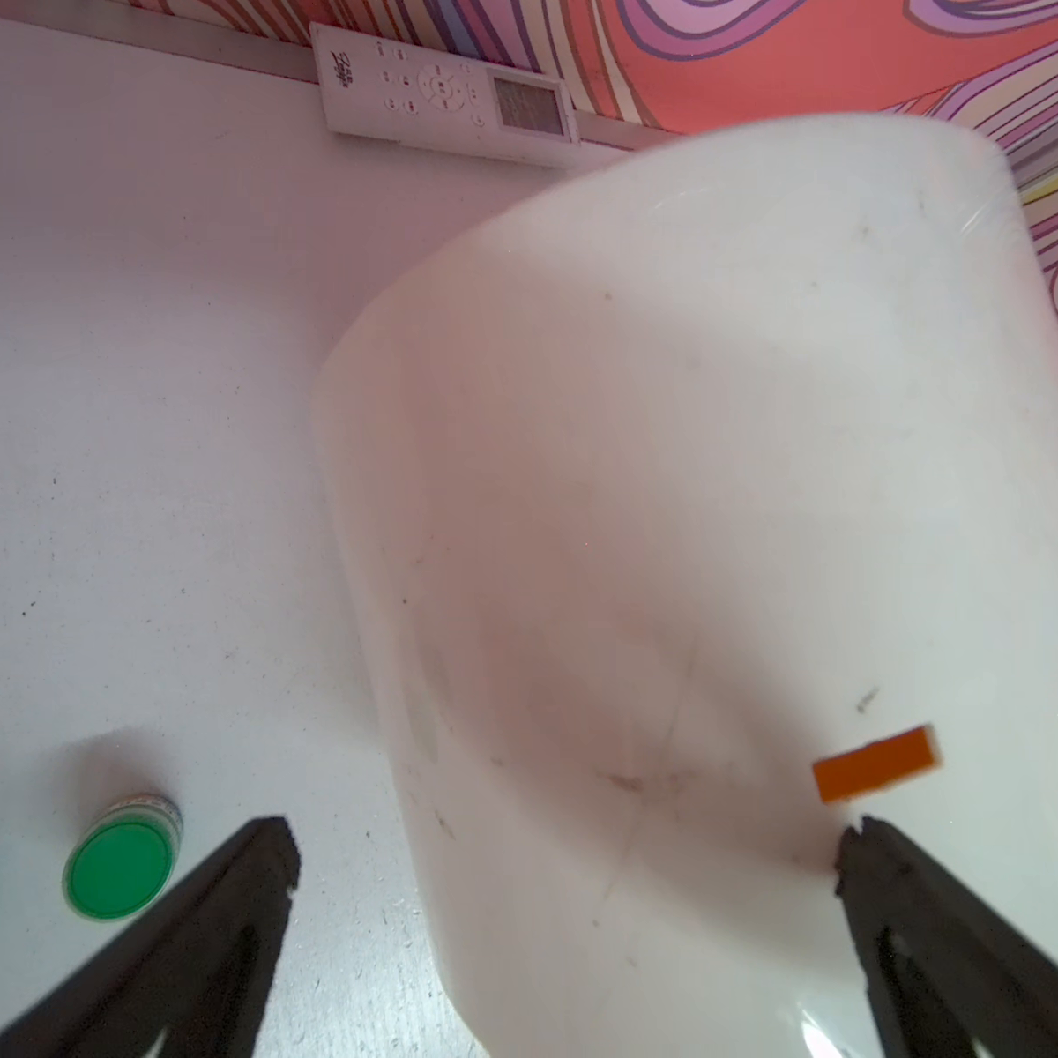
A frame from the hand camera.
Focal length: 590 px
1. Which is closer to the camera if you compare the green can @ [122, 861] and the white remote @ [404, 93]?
The green can, it seems.
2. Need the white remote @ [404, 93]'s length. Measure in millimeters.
Roughly 152 millimeters.
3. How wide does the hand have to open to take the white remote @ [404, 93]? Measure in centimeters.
roughly 5.6 centimeters
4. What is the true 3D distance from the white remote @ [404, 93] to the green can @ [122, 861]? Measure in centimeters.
It comes to 35.7 centimeters.
